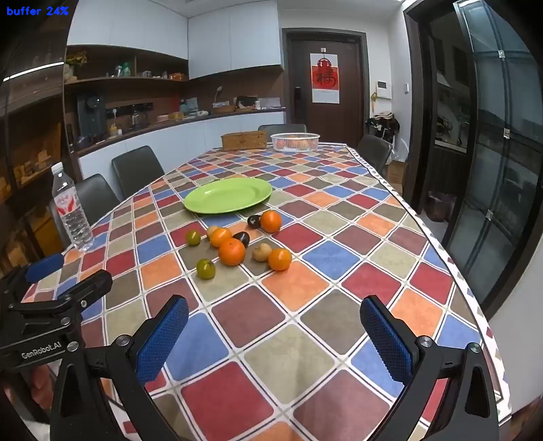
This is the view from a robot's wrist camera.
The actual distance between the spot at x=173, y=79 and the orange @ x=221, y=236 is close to 2273 mm.
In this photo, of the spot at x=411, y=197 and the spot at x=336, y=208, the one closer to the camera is the spot at x=336, y=208.
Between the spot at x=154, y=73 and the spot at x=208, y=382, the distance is 2523 mm.
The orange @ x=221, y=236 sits 331 mm from the camera.
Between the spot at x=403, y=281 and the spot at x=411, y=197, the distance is 2019 mm.
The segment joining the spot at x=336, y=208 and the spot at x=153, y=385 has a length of 449 mm.
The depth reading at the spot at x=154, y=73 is 1431 mm.
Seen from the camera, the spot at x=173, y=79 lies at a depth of 1567 mm.
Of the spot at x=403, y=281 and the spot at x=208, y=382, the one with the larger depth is the spot at x=403, y=281.
